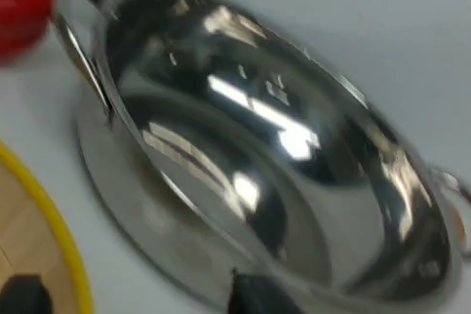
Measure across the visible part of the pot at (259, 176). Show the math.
Actual size ≈ 25.4 cm
Opposite edges: (55, 3), (414, 313)
Size in the image = √((414 − 55)² + (313 − 3)²) = 474 px
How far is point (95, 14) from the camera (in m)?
0.508
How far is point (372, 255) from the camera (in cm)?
55.6
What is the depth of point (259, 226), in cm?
56.6
